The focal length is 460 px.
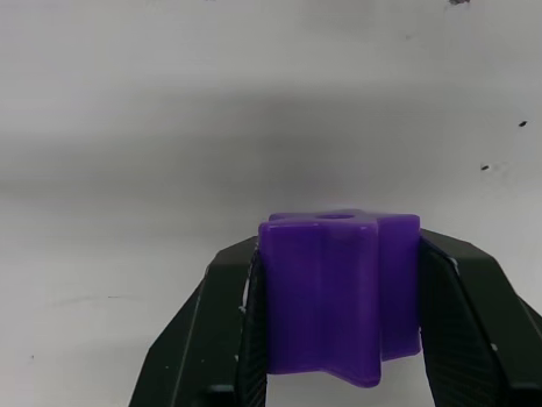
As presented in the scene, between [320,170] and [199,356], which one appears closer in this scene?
[199,356]

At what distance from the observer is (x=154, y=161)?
9.8cm

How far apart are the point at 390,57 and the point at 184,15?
47 millimetres

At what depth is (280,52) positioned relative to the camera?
0.101 m

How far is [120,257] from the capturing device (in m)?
0.099

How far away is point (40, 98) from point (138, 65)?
2.1 cm

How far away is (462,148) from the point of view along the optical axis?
0.108 metres

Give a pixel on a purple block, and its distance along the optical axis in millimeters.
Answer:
(340, 293), 81 millimeters

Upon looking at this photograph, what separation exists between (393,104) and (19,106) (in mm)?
80

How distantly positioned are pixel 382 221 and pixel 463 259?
0.017m

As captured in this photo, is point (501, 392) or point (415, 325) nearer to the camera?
point (501, 392)

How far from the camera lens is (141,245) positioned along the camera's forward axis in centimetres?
9.9

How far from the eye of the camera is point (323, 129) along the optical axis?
0.103 m

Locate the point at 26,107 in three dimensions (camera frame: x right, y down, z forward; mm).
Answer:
(-49, -19, 94)

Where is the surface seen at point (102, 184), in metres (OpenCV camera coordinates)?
(-0.035, -0.004, 0.097)

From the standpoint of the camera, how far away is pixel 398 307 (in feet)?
0.282

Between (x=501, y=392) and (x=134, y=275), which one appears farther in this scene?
(x=134, y=275)

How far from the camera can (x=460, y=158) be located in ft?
0.352
